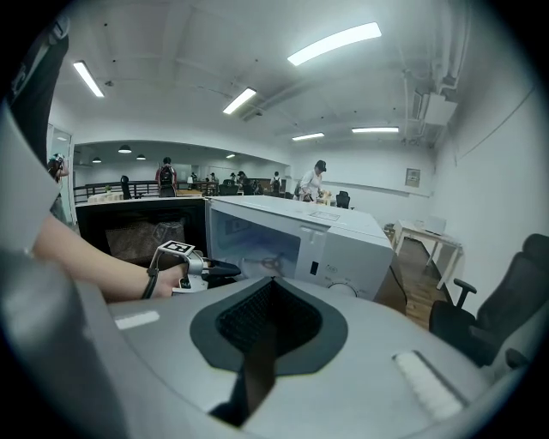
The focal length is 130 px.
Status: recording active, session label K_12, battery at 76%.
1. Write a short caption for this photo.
Reaching toward an open microwave
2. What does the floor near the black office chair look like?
It is brown and looks like wood.
3. Using depth, how far is point 358,183 from the microwave at 343,237, in cm? Tell me briefly.
Close to 534 centimeters.
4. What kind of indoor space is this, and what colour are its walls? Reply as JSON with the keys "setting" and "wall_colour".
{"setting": "large open room like an office or workshop", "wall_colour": "white"}
5. Point 358,183 — depth, in cm? Tell me briefly.
Maybe 435 centimeters.
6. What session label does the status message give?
K_12
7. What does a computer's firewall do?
Filters network traffic to block unwanted connections
8. Which is at less depth: the microwave at 343,237 or point 203,126? Tell me briefly.
The microwave at 343,237, I think.
